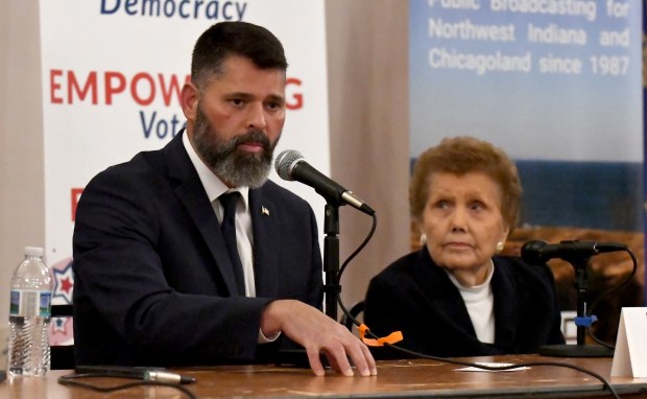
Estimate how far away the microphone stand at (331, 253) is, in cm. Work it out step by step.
Edges: (331, 203), (331, 317)
Physical size parallel to the image plane ≈ 26.9 cm
Apparent size = 317 − 203 = 114 px
Focal length ≈ 2270 px
Depth = focal length × physical size / apparent size = 2270 × 26.9 / 114 = 535.6 cm
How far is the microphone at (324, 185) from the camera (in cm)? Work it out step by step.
Edges: (284, 149), (371, 216)
Physical size parallel to the image plane ≈ 26.1 cm
Apparent size = √((371 − 284)² + (216 − 149)²) = 110 px
Depth = focal length × physical size / apparent size = 2270 × 26.1 / 110 = 538.6 cm
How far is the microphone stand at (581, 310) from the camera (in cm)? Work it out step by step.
Edges: (575, 264), (575, 357)
Physical size parallel to the image plane ≈ 26.4 cm
Apparent size = 357 − 264 = 93 px
Depth = focal length × physical size / apparent size = 2270 × 26.4 / 93 = 644.4 cm
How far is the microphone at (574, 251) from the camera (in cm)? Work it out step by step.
Edges: (520, 251), (627, 251)
Physical size parallel to the image plane ≈ 30.5 cm
Apparent size = 627 − 520 = 107 px
Depth = focal length × physical size / apparent size = 2270 × 30.5 / 107 = 647.1 cm
